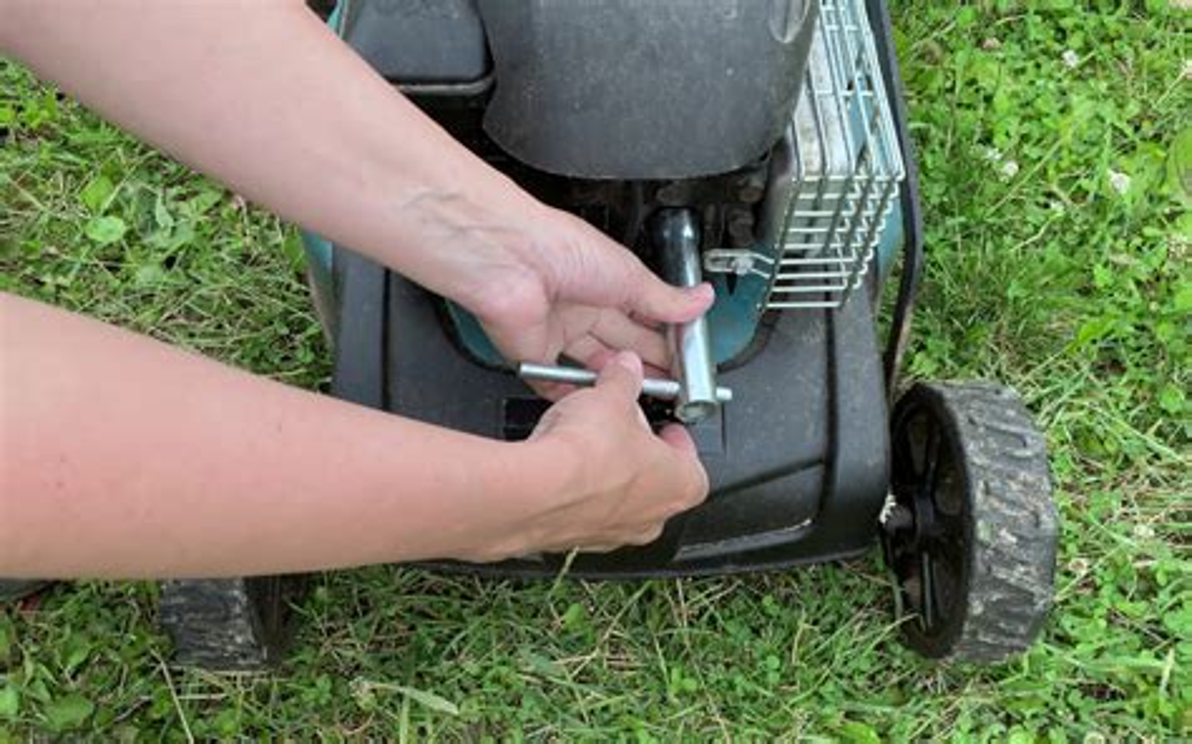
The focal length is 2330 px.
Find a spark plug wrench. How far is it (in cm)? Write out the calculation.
Pixel: (695, 330)
Opposite edges: (672, 209), (700, 421)
Apparent size = √((700 - 672)² + (421 - 209)²) = 214 px
True size ≈ 11.6 cm
Depth = focal length × true size / apparent size = 2330 × 11.6 / 214 = 126.3 cm
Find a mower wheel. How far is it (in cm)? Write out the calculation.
Pixel: (969, 521)
Opposite edges: (961, 385), (979, 659)
Apparent size = √((979 - 961)² + (659 - 385)²) = 275 px
True size ≈ 16.1 cm
Depth = focal length × true size / apparent size = 2330 × 16.1 / 275 = 136.4 cm
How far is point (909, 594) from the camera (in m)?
1.466
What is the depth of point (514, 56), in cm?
118.3
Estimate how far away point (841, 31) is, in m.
1.305
